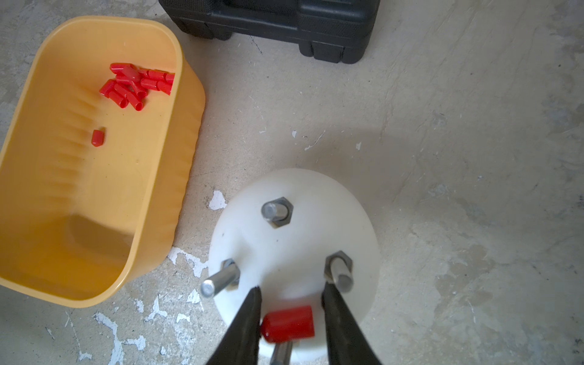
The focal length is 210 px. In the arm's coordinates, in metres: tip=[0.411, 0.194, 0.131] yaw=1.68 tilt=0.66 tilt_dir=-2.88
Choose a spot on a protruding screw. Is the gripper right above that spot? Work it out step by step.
Protruding screw: pixel (283, 350)
Spot straight below the gripper: (292, 298)
Gap right in the picture ~ -0.003 m
Gap up in the picture ~ -0.015 m
Picture right, in the arm's axes = (cos(yaw), sin(yaw)) = (cos(1.68), sin(1.68)) = (-0.109, 0.994)
Picture up, in the arm's axes = (-sin(yaw), cos(yaw)) = (-0.994, -0.109)
Move = gap right * picture right + gap up * picture up = -0.003 * (-0.109, 0.994) + (-0.015) * (-0.994, -0.109) = (0.015, -0.001) m
New position = tip + move = (0.411, 0.194) + (0.015, -0.001) = (0.426, 0.193) m
Distance to move = sqrt(0.015**2 + (-0.001)**2) = 0.015 m
Lined up (within 0.02 m)? 0.015 < 0.02, so yes
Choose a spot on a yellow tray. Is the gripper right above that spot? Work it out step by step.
Yellow tray: pixel (90, 203)
Spot straight below the gripper: (292, 298)
Gap right in the picture ~ -0.257 m
Gap up in the picture ~ 0.051 m
Picture right, in the arm's axes = (cos(yaw), sin(yaw)) = (cos(1.68), sin(1.68)) = (-0.109, 0.994)
Picture up, in the arm's axes = (-sin(yaw), cos(yaw)) = (-0.994, -0.109)
Move = gap right * picture right + gap up * picture up = -0.257 * (-0.109, 0.994) + 0.051 * (-0.994, -0.109) = (-0.023, -0.261) m
New position = tip + move = (0.411, 0.194) + (-0.023, -0.261) = (0.388, -0.067) m
Distance to move = sqrt((-0.023)**2 + (-0.261)**2) = 0.262 m
Lined up (within 0.02 m)? 0.262 >= 0.02, so no
